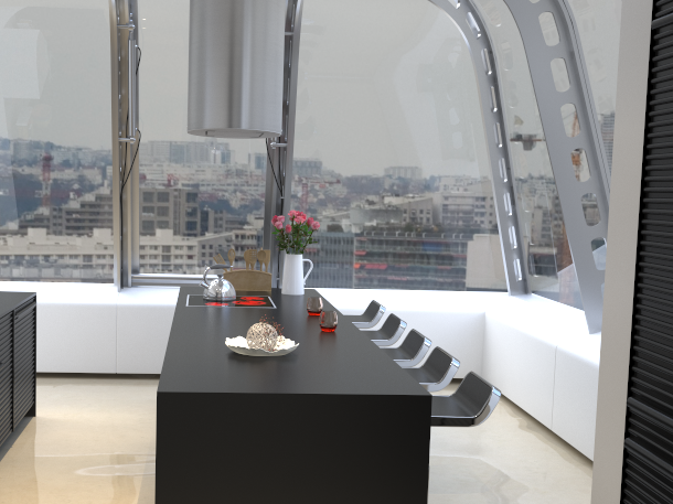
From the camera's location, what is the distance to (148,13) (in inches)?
298

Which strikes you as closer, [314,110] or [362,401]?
[362,401]

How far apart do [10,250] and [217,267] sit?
2.59 m

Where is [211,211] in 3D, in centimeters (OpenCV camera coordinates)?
(-106, -34, 824)

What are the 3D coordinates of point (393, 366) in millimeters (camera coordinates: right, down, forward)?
(241, 489, 4172)

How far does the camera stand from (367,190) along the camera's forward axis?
27.4 ft

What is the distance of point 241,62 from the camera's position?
225 inches

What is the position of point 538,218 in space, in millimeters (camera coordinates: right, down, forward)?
(1623, -263, 7989)

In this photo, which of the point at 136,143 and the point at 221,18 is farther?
the point at 136,143

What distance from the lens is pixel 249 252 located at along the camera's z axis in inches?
279

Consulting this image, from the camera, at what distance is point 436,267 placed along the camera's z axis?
867cm

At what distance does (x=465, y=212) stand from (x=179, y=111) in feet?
8.47

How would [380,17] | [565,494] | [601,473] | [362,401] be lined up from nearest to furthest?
[601,473], [362,401], [565,494], [380,17]

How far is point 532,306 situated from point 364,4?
2721mm

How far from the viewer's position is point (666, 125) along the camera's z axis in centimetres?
277

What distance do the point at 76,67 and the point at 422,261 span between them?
334 centimetres

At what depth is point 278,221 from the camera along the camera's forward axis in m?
6.85

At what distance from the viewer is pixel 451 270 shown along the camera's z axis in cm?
870

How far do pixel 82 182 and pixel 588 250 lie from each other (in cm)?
409

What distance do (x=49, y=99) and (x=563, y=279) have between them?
14.2ft

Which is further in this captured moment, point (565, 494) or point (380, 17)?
point (380, 17)

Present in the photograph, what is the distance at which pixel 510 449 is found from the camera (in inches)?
245

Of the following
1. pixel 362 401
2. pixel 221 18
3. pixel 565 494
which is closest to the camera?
pixel 362 401
